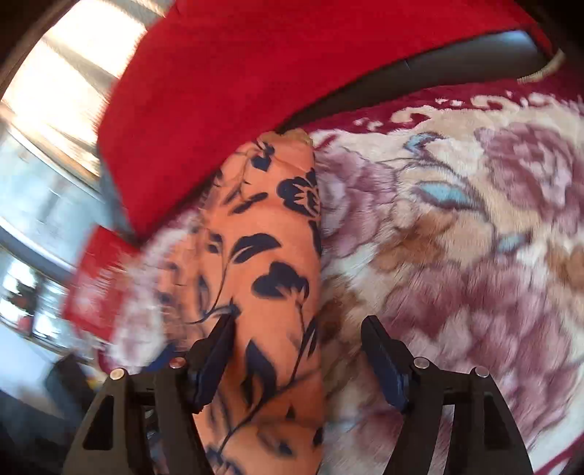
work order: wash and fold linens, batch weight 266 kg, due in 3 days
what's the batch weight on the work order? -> the batch weight is 266 kg.
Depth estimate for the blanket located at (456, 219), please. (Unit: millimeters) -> 120 millimeters.
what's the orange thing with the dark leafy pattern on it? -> a piece of patterned fabric
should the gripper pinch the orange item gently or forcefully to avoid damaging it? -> gently
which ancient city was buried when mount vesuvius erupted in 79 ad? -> pompeii was buried by the eruption, along with nearby towns like herculaneum.
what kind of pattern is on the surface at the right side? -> floral
